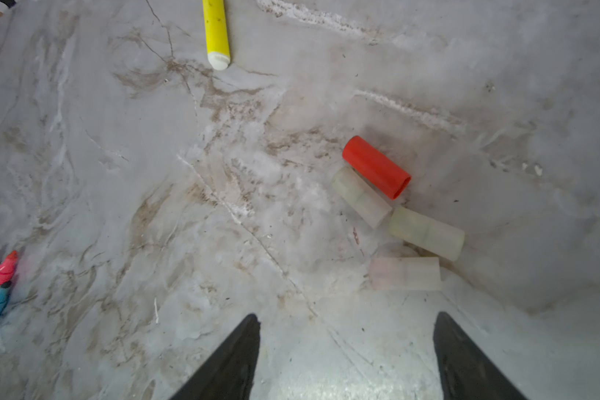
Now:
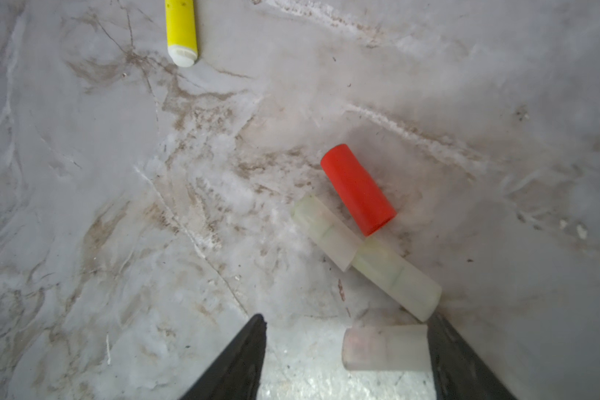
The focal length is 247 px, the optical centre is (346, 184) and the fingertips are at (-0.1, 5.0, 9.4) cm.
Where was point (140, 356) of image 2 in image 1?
[185, 312]
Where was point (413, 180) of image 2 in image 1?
[409, 143]
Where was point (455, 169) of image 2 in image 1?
[442, 132]
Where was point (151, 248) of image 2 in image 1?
[193, 221]
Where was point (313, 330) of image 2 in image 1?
[334, 270]
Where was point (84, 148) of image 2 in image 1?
[131, 144]
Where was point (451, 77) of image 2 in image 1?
[436, 63]
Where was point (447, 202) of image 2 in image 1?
[437, 158]
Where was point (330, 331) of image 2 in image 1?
[348, 269]
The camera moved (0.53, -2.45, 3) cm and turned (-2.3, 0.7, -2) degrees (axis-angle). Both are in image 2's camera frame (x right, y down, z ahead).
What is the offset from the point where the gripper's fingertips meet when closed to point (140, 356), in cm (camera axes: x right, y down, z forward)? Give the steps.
In image 1: (185, 312)
Lens distortion: small
Without the rotation = (185, 312) rotated by (2.3, -0.7, 2) degrees = (180, 295)
Parallax in y = 295 - 356 = -61 px
Pixels from centre = 295 - 184 = 111 px
Depth = (focal length × move down - pixels from centre × move ahead) / parallax = (247 × (-2.45) - 111 × 3) / (-61) = (-605.15 - 333) / (-61) = -938.15 / (-61) = 15.4 cm
Right of the camera ≈ -12.9 cm
Down from the camera ≈ 10.0 cm
From the fingertips = (right, down, depth) - fingertips = (-12.9, 10.0, 15.4) - (-0.1, 5.0, 9.4) = (-12.8, 5.0, 6.0) cm
Between the fingers? no
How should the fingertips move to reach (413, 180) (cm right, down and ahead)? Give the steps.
In image 1: (409, 143)
Lens distortion: small
Without the rotation = (409, 143) rotated by (2.3, -0.7, 2) degrees = (408, 135)
Parallax in y = 135 - 180 = -45 px
Pixels from centre = 135 - 184 = -49 px
Depth = (focal length × move down - pixels from centre × move ahead) / parallax = (247 × (-2.45) - (-49) × 3) / (-45) = (-605.15 - (-147)) / (-45) = -458.15 / (-45) = 10.2 cm
Right of the camera = (x - centre x) × depth / focal length = (413 - 346) × 10.2 / 247 = 2.8 cm
Down from the camera = (y - centre y) × depth / focal length = (180 - 184) × 10.2 / 247 = -0.2 cm
From the fingertips = (right, down, depth) - fingertips = (2.8, -0.2, 10.2) - (-0.1, 5.0, 9.4) = (2.9, -5.2, 0.8) cm
Between the fingers? no
